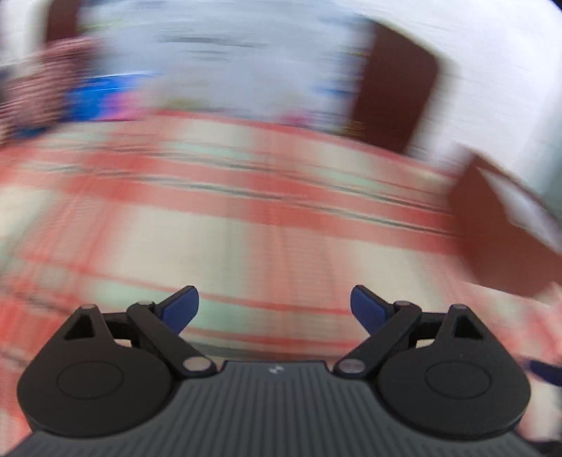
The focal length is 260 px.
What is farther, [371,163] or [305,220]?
[371,163]

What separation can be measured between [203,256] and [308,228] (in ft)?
0.352

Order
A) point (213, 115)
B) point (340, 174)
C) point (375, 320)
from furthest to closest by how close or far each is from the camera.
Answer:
1. point (213, 115)
2. point (340, 174)
3. point (375, 320)

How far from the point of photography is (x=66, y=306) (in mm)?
133

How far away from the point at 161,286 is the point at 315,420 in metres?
0.157

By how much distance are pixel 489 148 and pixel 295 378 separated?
30.08 inches

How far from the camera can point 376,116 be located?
438mm

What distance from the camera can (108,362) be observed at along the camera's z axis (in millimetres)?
53

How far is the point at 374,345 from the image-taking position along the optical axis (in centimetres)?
6.7

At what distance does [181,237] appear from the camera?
8.15 inches

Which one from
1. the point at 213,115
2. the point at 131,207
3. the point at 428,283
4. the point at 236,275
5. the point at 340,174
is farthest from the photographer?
the point at 213,115

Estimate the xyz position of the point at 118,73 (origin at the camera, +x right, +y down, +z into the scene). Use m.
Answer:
(-0.275, -0.270, 0.342)

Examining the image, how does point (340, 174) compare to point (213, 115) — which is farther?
point (213, 115)

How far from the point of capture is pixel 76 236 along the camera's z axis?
175 mm

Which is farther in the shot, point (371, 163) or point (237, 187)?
point (371, 163)

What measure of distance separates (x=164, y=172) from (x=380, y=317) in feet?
0.815

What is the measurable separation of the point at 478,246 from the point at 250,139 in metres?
0.338

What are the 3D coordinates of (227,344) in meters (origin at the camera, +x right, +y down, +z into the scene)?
(-0.030, 0.075, 0.154)

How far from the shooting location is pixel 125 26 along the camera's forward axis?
0.286 meters

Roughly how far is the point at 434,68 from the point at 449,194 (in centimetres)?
26.5

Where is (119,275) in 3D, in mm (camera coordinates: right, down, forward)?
(-113, 35, 166)

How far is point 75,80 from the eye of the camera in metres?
0.264

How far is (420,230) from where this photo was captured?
0.308 m
